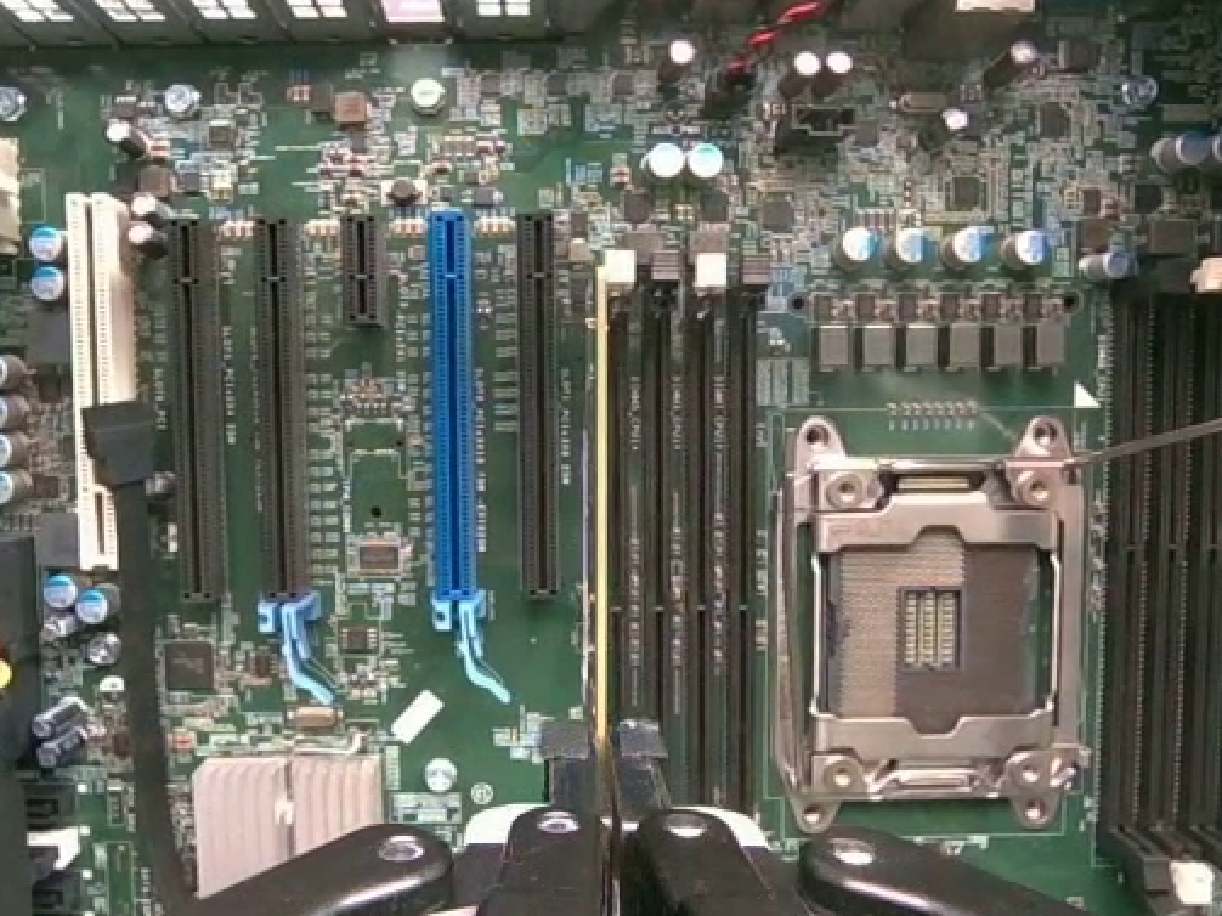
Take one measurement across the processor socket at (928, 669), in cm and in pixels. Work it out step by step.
True size: about 8.4 cm
Edges: (928, 458), (928, 798)
Size in the image = 798 - 458 = 340 px
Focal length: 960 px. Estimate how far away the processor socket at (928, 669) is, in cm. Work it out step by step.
Depth = focal length * true size / size in the image = 960 * 8.4 / 340 = 23.7 cm
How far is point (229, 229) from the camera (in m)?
0.230
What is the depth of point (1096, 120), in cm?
22.9
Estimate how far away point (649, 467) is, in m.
0.231
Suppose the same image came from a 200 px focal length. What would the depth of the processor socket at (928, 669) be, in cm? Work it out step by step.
Depth = focal length * true size / size in the image = 200 * 8.4 / 340 = 4.9 cm
